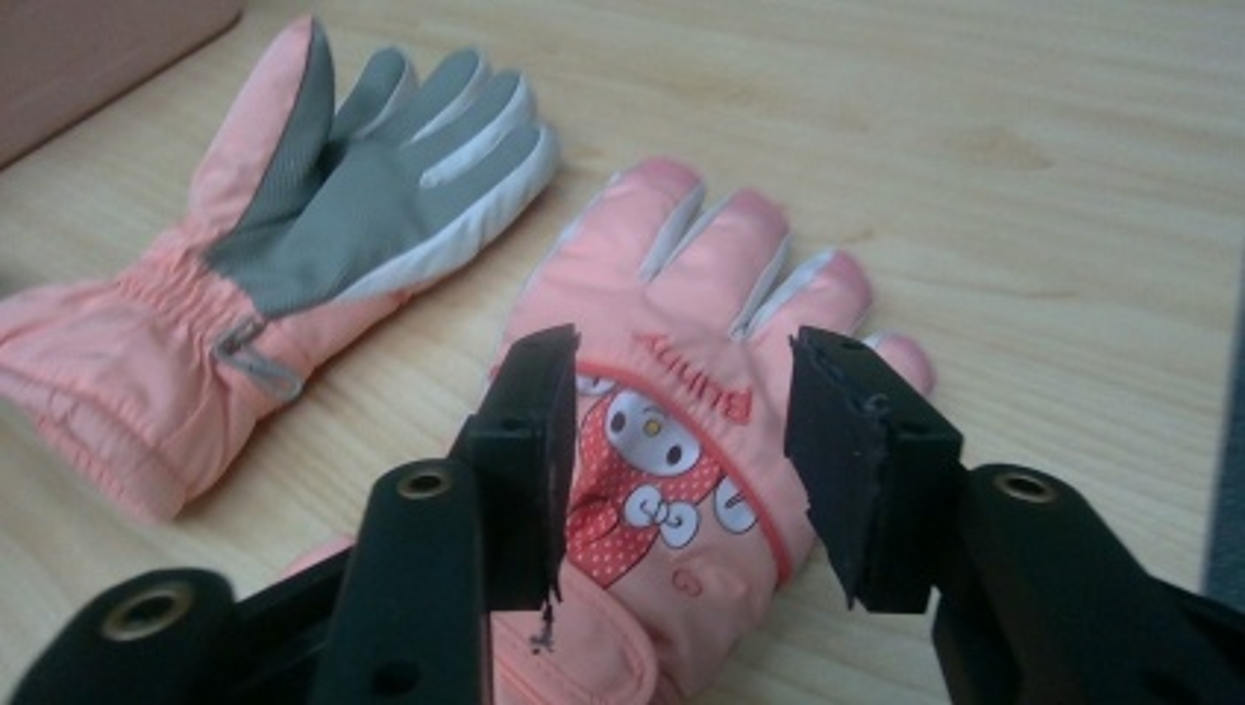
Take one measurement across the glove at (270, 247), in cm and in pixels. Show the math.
Actual size: about 20.7 cm
Edge pixels: (62, 450), (475, 49)
Apparent size = sqrt((475 - 62)^2 + (450 - 49)^2) = 576 px
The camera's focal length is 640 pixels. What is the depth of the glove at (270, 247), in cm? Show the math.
Depth = focal length * actual size / apparent size = 640 * 20.7 / 576 = 23.0 cm
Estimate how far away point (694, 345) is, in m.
0.164
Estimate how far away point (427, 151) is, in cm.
24.5
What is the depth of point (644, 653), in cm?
11.0
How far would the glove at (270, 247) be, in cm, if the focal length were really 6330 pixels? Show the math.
Depth = focal length * actual size / apparent size = 6330 * 20.7 / 576 = 227.5 cm
